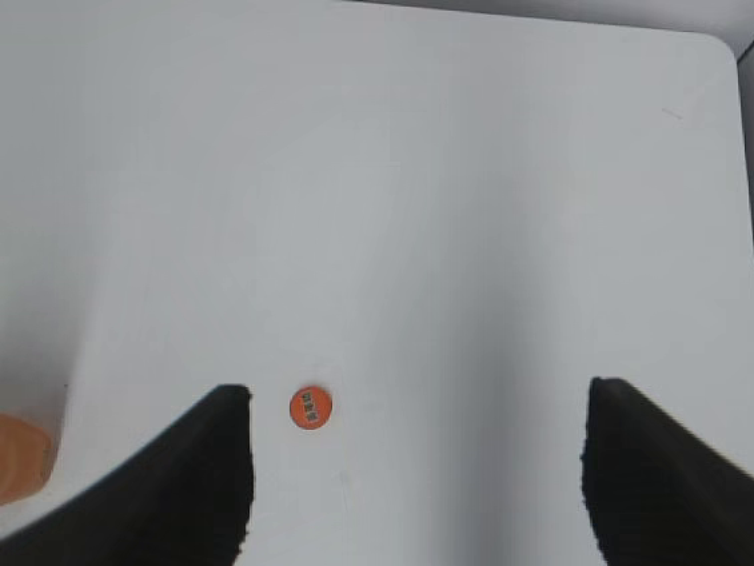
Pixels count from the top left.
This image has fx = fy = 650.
**Question:** In this image, how far are the gripper's fingertips from the bottle?
**Answer:** 40.2 cm from the fingertips.

